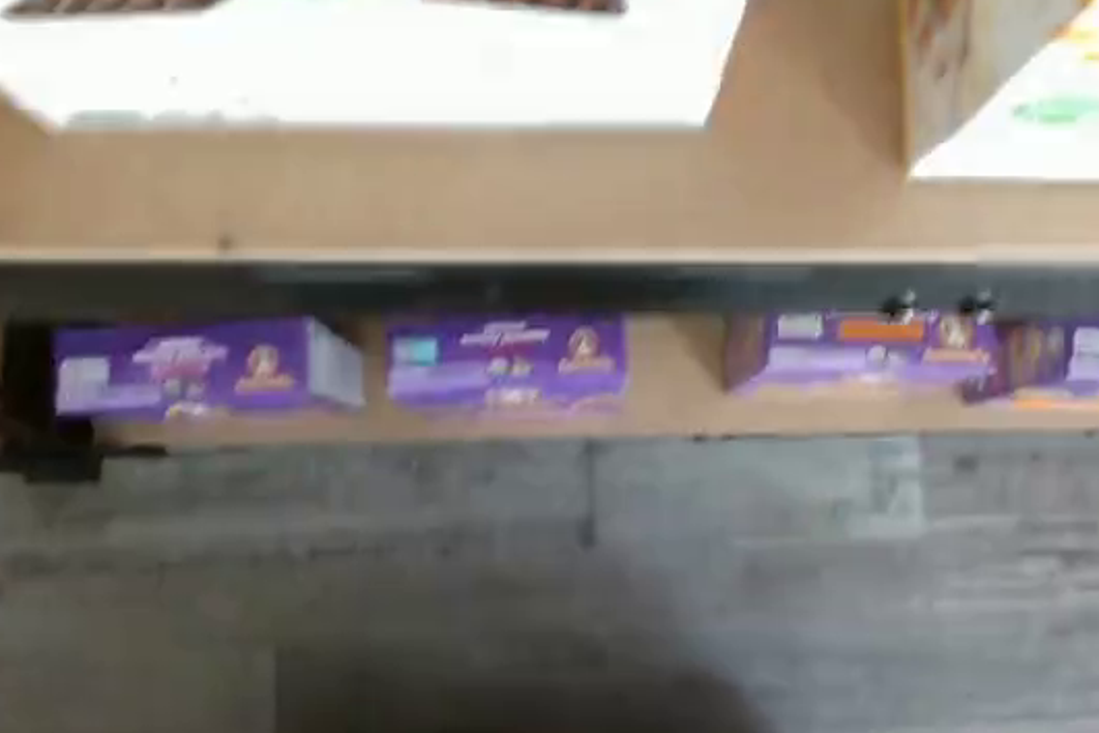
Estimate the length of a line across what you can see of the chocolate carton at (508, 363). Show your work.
True size ≈ 13.5 cm
Endpoints: (390, 363), (626, 363)
Size in pixels = 626 - 390 = 236 px
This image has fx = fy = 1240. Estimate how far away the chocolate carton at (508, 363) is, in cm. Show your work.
Distance = focal length × true size / size in pixels = 1240 × 13.5 / 236 = 70.9 cm
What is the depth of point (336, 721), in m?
0.94
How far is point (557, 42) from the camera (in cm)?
22.3
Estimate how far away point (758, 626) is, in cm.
97.1
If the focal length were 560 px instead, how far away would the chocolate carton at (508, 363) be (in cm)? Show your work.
Distance = focal length × true size / size in pixels = 560 × 13.5 / 236 = 32.0 cm
